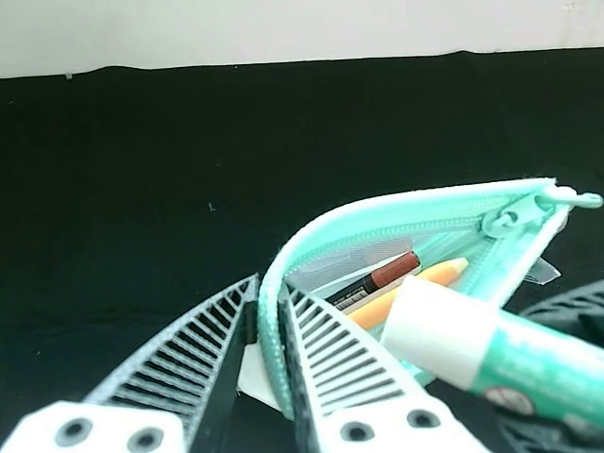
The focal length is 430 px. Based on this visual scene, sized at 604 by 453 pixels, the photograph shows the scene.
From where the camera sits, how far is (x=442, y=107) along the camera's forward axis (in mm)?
445

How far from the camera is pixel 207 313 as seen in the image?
0.12m

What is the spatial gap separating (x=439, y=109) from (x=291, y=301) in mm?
380

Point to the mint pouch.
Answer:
(406,215)

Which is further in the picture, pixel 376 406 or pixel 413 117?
pixel 413 117

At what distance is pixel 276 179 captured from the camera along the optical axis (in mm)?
396

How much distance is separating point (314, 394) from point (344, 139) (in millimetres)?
356

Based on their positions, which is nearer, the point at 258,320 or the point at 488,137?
the point at 258,320

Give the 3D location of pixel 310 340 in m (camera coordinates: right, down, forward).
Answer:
(0.005, 0.029, 0.104)

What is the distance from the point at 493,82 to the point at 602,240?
0.655ft

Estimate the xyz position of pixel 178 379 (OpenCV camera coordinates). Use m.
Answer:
(-0.024, 0.034, 0.092)

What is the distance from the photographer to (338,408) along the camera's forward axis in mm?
82

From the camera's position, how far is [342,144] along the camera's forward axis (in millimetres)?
417

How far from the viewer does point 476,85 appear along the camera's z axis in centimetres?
46.7

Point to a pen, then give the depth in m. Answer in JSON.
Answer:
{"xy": [389, 272], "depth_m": 0.171}

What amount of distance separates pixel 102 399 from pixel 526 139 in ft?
1.50

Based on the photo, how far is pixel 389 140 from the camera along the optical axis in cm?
42.1

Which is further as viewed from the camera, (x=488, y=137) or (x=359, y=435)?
(x=488, y=137)

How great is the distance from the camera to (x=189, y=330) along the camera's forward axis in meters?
0.11
